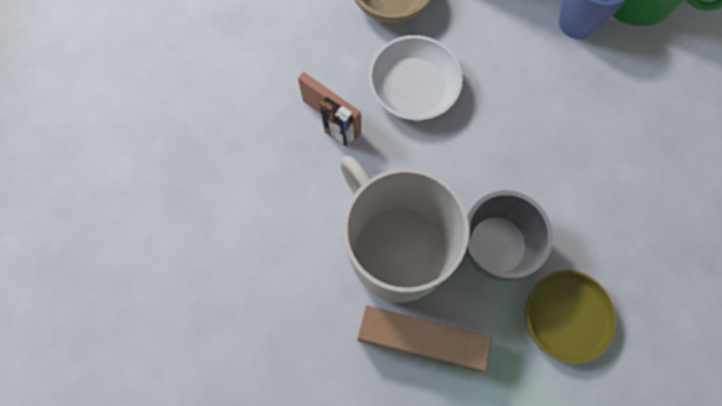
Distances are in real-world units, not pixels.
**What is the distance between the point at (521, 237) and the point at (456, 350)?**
0.121 metres

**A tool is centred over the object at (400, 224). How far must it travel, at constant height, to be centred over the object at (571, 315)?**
0.153 metres

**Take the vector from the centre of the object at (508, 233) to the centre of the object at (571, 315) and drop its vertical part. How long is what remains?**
0.084 metres

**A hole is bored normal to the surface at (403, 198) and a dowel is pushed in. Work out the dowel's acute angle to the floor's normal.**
87 degrees

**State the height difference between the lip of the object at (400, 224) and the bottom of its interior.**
0.092 metres

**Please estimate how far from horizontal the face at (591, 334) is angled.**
0 degrees

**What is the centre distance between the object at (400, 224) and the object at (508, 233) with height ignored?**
0.086 metres

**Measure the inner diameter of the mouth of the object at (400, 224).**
0.085 metres

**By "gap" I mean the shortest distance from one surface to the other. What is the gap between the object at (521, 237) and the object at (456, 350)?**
0.045 metres

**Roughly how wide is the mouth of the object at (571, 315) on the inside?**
0.072 metres

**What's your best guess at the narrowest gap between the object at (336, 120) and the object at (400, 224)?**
0.031 metres

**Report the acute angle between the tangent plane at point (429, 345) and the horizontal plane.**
0 degrees

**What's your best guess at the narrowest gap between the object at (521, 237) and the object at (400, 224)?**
0.006 metres

